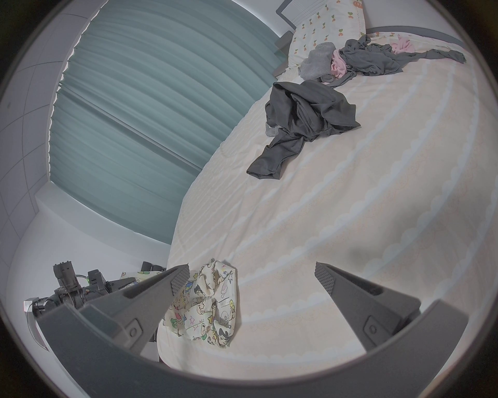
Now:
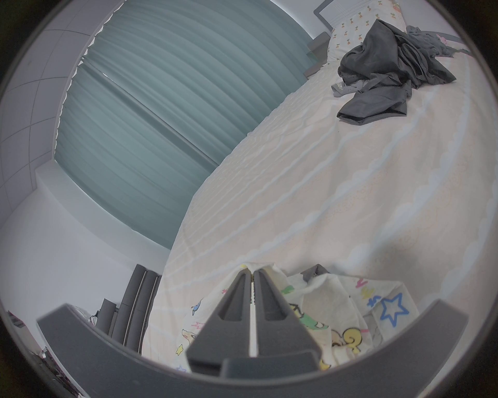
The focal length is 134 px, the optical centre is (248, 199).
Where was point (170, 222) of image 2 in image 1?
[167, 221]
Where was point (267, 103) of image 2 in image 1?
[237, 109]
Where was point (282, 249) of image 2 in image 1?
[214, 249]
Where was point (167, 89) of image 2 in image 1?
[145, 108]
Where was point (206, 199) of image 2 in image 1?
[191, 207]
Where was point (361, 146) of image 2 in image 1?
[249, 200]
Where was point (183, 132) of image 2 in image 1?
[167, 144]
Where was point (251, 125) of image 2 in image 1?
[225, 130]
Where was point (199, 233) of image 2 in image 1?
[187, 235]
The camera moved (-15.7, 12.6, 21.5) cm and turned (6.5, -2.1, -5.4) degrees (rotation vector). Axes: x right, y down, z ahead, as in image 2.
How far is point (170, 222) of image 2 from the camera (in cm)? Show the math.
Match in image 1: (167, 221)
Lens distortion: too large to triangulate
Depth by eye ≈ 170.4 cm
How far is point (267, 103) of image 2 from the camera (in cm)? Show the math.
Match in image 1: (237, 109)
Lens distortion: too large to triangulate
Depth by eye ≈ 109.9 cm
